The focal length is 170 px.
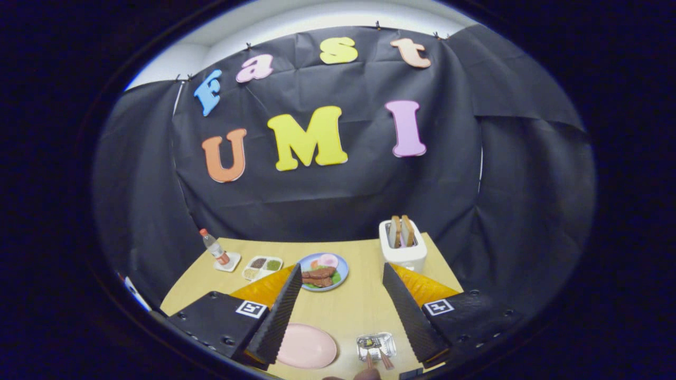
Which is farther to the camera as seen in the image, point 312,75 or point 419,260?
point 312,75

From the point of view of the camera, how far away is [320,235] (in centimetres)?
84.6

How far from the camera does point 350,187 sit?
30.37 inches

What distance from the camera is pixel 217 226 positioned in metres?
0.859

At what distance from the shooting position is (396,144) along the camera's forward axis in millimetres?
701

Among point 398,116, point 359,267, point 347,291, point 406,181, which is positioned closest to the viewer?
point 347,291

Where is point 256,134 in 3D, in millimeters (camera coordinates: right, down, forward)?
(-425, -333, 717)

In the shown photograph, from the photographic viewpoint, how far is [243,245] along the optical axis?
729mm

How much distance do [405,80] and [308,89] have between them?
1.542 ft

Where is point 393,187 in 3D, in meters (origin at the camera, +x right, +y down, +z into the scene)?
(0.234, -0.031, 0.762)

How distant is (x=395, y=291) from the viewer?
0.344ft

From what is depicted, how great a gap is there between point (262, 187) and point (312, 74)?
0.700 metres

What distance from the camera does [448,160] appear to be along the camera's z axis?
26.86 inches

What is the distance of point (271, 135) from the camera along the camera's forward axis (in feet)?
2.370

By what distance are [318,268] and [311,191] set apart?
40.0 cm

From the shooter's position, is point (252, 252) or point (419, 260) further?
point (252, 252)

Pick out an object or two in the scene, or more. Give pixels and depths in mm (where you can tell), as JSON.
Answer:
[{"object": "wire cutlery holder", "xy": [376, 345]}, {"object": "bottle", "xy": [214, 247], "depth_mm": 503}, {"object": "wooden table", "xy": [348, 305], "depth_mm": 395}, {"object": "small divided dish", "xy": [262, 267], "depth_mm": 553}, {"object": "white toaster", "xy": [403, 244], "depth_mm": 458}, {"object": "pink plate", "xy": [306, 345]}]

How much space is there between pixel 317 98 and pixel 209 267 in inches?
41.16
